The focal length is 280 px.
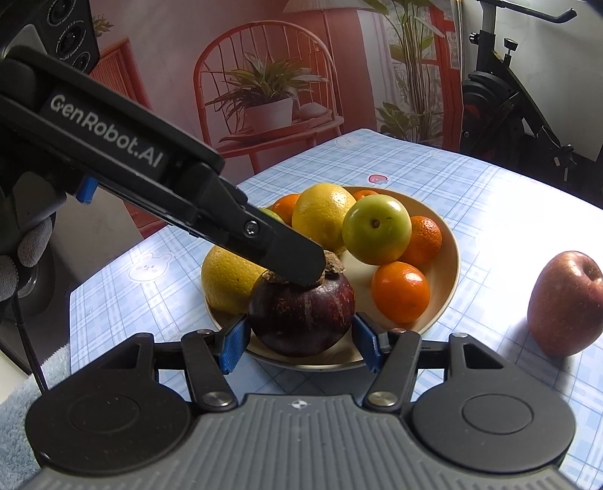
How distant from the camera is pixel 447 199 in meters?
0.28

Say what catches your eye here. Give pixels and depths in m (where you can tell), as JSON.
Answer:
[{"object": "dark purple mangosteen", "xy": [302, 313], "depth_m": 0.117}, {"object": "red apple", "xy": [562, 302]}, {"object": "cream plate", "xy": [454, 264], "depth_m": 0.169}]

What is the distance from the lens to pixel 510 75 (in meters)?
0.62

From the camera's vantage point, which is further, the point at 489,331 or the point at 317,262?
the point at 489,331

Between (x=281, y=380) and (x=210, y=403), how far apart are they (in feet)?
0.38

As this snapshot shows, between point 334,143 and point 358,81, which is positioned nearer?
point 334,143

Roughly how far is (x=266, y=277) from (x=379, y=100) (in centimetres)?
85.8

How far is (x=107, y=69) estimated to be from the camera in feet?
1.69

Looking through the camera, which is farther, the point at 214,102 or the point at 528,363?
the point at 214,102

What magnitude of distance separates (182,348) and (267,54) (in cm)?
78.9

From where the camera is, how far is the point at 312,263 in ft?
0.36

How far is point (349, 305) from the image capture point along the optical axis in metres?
0.13

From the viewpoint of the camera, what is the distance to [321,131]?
0.80m

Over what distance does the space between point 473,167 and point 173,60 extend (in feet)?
2.42

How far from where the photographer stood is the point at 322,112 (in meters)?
0.77

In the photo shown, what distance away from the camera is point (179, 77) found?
0.60 m

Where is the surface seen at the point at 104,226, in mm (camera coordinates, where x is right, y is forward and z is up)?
(-873, 1039, 103)

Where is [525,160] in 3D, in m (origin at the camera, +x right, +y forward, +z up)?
(0.824, 0.744, 0.323)
